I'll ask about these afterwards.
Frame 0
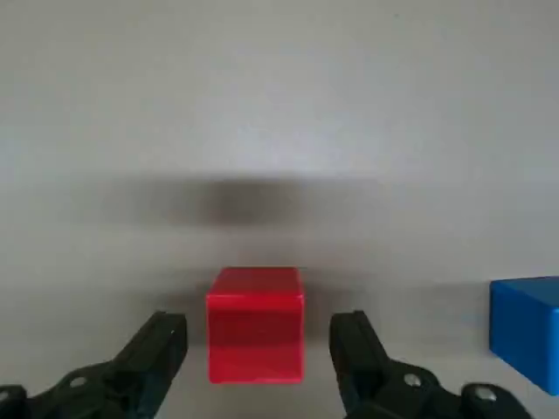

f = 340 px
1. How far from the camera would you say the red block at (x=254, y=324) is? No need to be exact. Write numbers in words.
Seventeen centimetres
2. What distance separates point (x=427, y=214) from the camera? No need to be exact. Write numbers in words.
Twenty-two centimetres
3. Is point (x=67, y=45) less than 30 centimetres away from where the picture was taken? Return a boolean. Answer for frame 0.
True
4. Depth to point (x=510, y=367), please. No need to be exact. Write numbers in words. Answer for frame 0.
Twenty-three centimetres
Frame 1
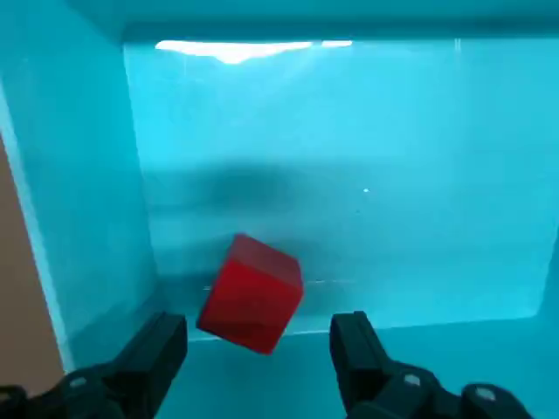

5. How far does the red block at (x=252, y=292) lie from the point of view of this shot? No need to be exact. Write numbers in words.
Nineteen centimetres
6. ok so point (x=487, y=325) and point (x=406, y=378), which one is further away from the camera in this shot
Point (x=487, y=325)
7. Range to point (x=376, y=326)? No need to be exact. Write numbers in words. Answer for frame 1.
Twenty-seven centimetres
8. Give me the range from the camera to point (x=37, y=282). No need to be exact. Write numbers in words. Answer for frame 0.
Twenty-one centimetres
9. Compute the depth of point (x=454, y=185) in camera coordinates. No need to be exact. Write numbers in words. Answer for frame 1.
Twenty-four centimetres
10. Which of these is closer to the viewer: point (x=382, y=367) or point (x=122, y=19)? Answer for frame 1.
Point (x=382, y=367)
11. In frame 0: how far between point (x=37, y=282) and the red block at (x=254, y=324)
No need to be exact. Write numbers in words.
Fifteen centimetres
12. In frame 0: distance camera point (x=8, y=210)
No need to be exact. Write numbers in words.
Twenty-one centimetres
